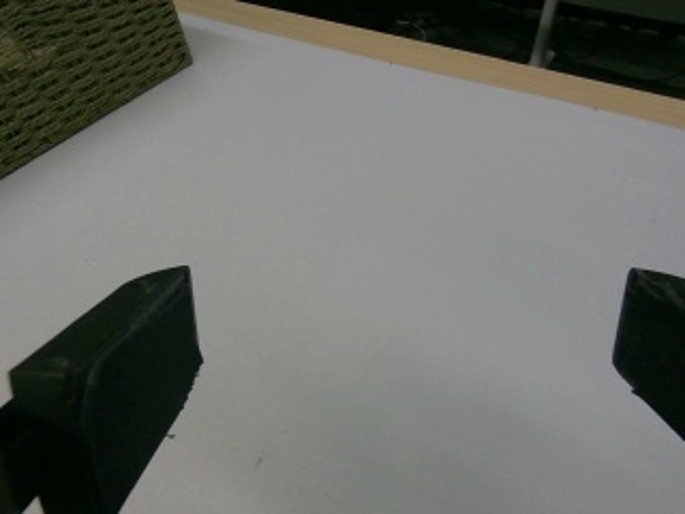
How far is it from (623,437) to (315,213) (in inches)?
8.89

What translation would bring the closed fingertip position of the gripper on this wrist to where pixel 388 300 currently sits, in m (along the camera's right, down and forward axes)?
(0.014, 0.020, 0.167)

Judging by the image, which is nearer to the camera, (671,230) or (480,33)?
(671,230)

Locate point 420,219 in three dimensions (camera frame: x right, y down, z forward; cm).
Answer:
(5.5, -2.6, 32.1)

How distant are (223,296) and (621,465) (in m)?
0.230

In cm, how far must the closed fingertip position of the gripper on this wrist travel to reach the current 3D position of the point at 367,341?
15.6

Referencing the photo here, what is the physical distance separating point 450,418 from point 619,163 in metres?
0.248

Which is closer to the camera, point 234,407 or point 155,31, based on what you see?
point 234,407

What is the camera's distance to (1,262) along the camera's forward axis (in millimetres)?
320

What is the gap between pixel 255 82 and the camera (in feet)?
1.482

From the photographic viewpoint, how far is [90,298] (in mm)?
295

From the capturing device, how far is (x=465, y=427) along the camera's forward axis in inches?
8.96

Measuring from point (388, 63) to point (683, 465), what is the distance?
0.403 meters

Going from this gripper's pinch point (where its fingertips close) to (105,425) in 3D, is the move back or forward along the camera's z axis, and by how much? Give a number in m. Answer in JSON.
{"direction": "back", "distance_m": 0.048}

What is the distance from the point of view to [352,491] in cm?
21.3

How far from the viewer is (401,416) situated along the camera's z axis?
23.4 cm

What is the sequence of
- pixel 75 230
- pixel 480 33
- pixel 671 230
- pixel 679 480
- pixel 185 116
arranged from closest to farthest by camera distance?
1. pixel 679 480
2. pixel 671 230
3. pixel 75 230
4. pixel 185 116
5. pixel 480 33

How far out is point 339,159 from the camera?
0.369 metres

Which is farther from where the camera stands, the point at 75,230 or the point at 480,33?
the point at 480,33

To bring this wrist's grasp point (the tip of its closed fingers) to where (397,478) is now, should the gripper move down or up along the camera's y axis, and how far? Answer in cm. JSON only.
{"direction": "down", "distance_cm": 9.7}

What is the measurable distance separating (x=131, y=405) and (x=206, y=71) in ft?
1.521

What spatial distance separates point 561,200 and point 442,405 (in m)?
0.181

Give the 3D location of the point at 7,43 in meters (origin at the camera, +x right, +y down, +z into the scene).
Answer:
(-0.356, -0.227, 0.508)

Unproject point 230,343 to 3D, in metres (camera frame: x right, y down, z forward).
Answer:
(-0.063, 0.049, 0.268)

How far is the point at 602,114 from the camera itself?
1.269 feet

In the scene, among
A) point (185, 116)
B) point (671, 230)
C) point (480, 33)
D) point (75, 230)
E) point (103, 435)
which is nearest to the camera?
point (103, 435)

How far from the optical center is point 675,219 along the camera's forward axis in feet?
1.003
